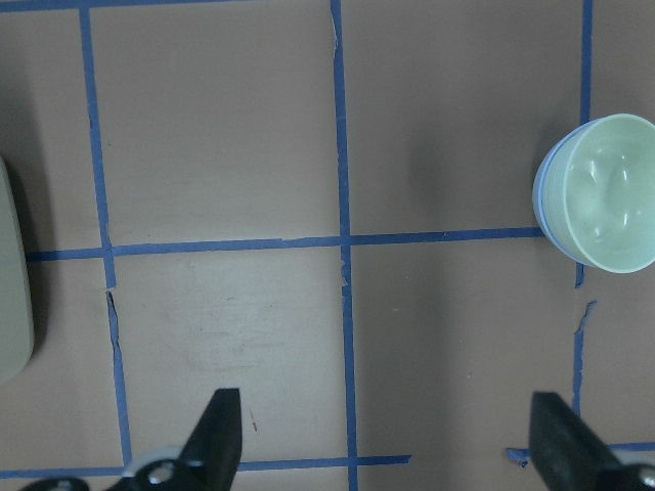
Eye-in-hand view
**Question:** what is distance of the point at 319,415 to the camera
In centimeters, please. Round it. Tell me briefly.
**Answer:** Looking through the camera, the point at 319,415 is about 51 cm away.

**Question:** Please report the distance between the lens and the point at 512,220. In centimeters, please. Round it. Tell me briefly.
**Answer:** The point at 512,220 has a depth from the camera of 48 cm.

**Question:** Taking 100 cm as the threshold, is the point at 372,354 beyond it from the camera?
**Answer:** no

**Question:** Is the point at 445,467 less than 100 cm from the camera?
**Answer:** yes

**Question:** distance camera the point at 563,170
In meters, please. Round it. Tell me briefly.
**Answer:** The point at 563,170 lies at roughly 0.40 m from the camera.

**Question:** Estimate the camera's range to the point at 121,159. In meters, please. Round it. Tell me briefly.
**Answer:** Seen from the camera, the point at 121,159 lies at a depth of 0.47 m.

